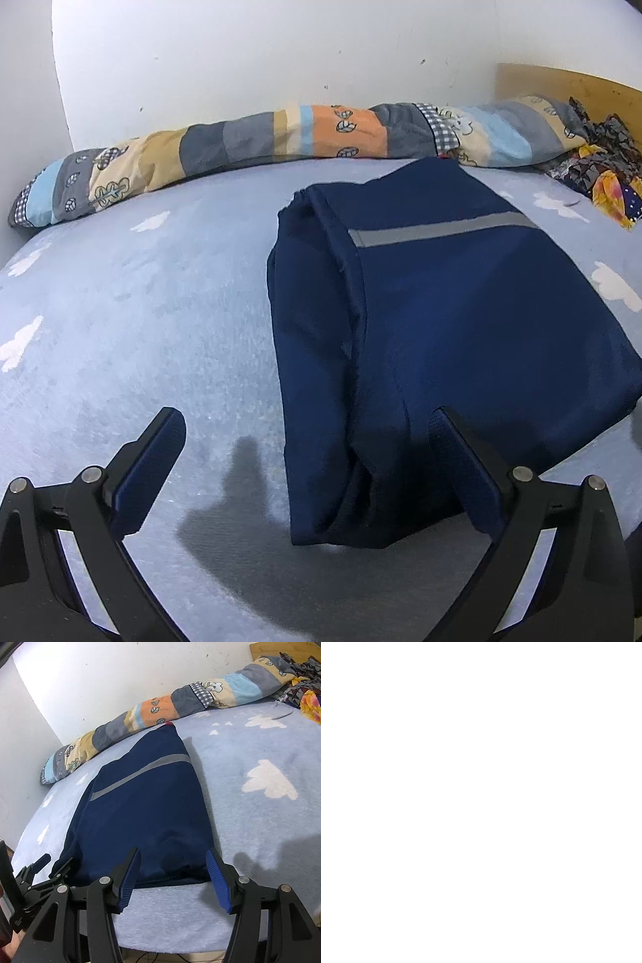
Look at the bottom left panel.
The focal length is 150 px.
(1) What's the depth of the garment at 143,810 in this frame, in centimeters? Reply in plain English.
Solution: Relative to the camera, the garment at 143,810 sits at a depth of 21.1 cm.
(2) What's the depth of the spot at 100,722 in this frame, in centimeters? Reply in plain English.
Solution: Relative to the camera, the spot at 100,722 sits at a depth of 111.6 cm.
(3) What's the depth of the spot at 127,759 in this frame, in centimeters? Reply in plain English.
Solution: Relative to the camera, the spot at 127,759 sits at a depth of 32.2 cm.
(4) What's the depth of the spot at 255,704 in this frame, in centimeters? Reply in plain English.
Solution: Relative to the camera, the spot at 255,704 sits at a depth of 45.8 cm.
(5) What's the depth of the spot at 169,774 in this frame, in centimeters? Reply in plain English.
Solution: Relative to the camera, the spot at 169,774 sits at a depth of 23.0 cm.
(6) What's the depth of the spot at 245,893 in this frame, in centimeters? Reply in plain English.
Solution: Relative to the camera, the spot at 245,893 sits at a depth of 5.8 cm.
